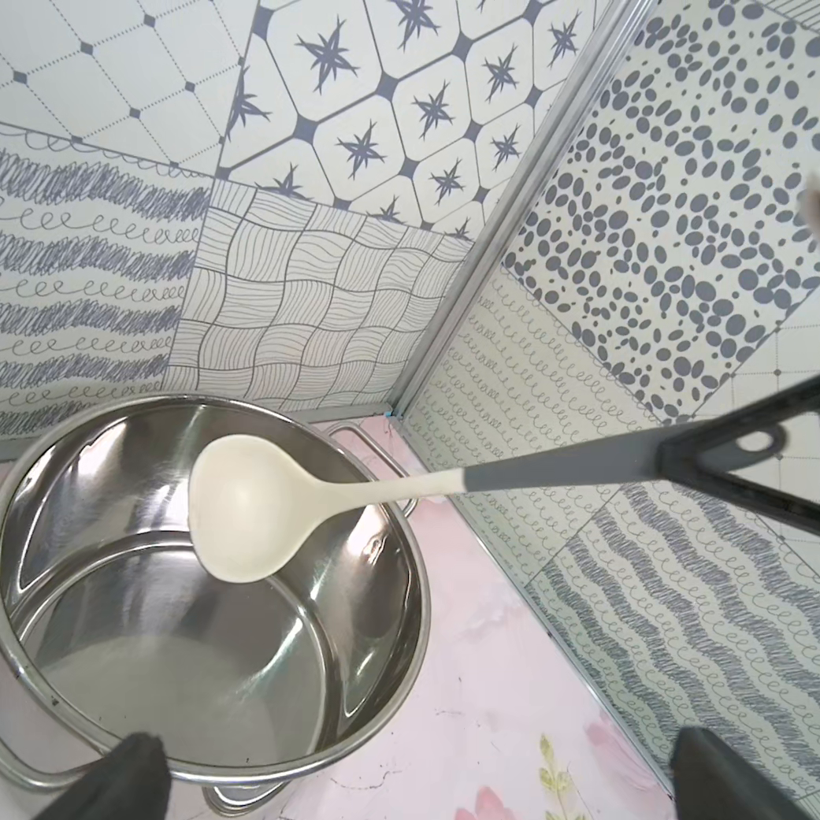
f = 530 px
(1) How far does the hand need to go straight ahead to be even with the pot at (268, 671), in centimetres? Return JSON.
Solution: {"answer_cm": 27.2}
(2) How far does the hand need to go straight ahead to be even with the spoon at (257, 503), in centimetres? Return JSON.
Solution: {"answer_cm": 19.4}
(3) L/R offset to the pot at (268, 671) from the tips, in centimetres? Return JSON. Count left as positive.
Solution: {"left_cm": 13.1}
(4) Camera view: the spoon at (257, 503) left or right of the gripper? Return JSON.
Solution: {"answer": "left"}
